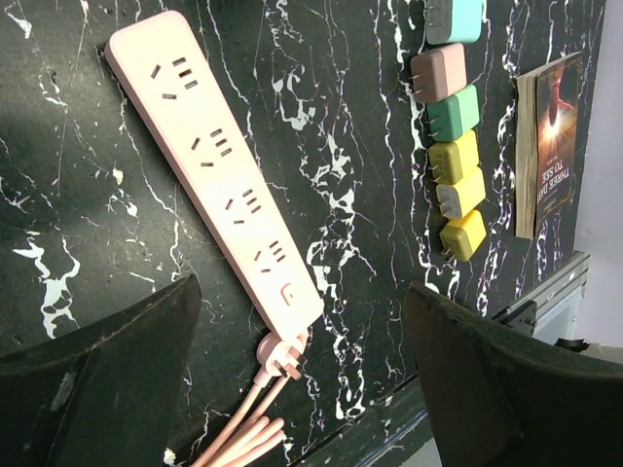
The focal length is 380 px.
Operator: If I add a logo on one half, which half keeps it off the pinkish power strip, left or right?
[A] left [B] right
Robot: [B]
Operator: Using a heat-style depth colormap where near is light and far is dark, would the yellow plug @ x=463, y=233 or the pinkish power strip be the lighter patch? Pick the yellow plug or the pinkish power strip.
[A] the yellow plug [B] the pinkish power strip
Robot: [B]
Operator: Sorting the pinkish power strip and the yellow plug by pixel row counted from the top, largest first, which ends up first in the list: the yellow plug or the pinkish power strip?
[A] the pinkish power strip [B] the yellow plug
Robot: [B]
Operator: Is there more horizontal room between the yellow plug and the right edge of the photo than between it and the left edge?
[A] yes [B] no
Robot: [B]
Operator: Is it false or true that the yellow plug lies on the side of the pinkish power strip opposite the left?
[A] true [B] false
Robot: [A]
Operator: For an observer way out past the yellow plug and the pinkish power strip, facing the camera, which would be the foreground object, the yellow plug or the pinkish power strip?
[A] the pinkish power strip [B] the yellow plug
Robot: [B]
